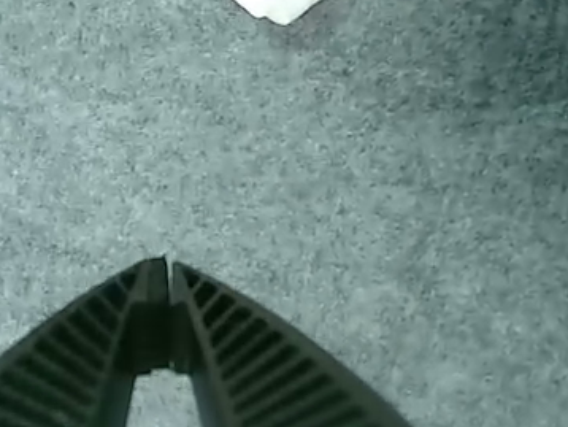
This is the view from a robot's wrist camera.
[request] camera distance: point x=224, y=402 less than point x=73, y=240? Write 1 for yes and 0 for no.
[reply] 1
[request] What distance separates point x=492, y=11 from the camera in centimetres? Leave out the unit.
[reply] 23.1
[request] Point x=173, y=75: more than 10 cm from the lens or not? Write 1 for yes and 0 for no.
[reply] 1
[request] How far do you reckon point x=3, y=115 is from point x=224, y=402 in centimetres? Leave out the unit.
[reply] 19.9
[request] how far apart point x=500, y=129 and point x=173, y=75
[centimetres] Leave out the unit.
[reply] 11.0
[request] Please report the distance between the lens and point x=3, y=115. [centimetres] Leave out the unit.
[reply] 25.8
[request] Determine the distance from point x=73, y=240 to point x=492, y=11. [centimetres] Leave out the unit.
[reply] 16.6
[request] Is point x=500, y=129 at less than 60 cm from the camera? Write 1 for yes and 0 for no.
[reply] 1
